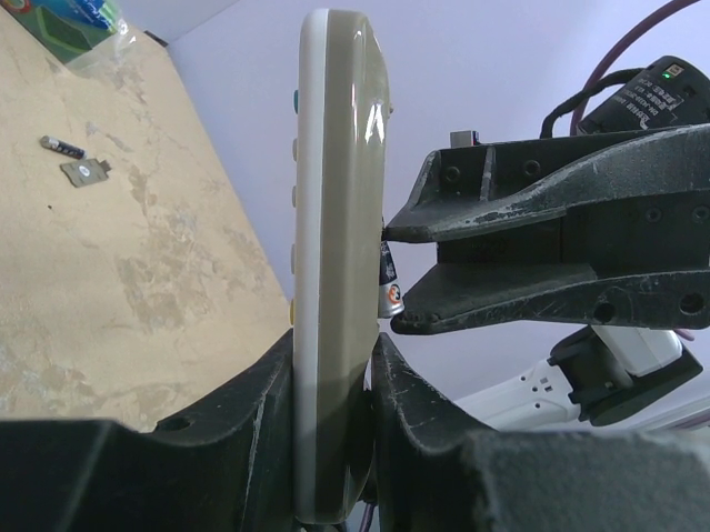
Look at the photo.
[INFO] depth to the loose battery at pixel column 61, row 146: 41 cm.
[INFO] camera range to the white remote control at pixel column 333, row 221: 10 cm.
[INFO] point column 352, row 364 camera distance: 11 cm.
